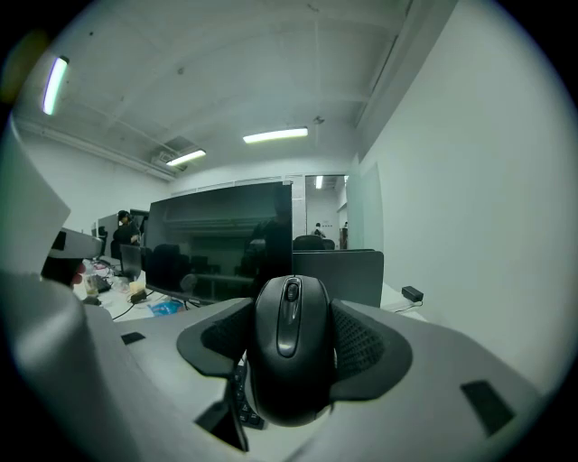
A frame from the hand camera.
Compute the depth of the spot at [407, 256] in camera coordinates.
1.31 m
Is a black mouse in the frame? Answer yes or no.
yes
